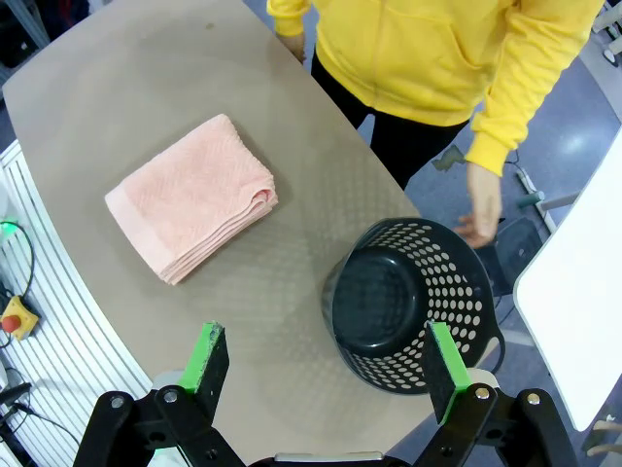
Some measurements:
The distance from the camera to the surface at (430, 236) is 51cm.
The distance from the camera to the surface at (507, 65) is 44cm.
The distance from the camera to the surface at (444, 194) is 167cm.
